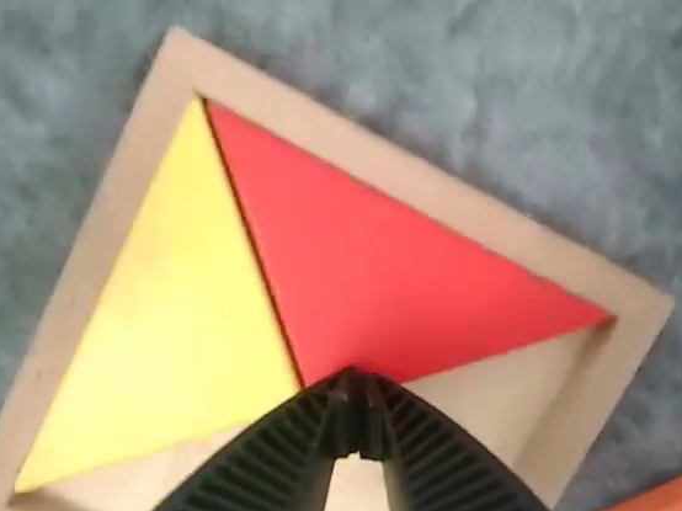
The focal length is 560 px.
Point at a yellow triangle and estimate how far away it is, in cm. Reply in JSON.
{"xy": [182, 357], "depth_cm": 12.6}
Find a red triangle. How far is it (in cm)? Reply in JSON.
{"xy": [384, 292], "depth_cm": 12.4}
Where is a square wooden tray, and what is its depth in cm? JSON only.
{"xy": [549, 394], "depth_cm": 13.2}
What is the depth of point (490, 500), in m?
0.09
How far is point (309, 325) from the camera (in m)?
0.12
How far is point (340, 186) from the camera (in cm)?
12.0
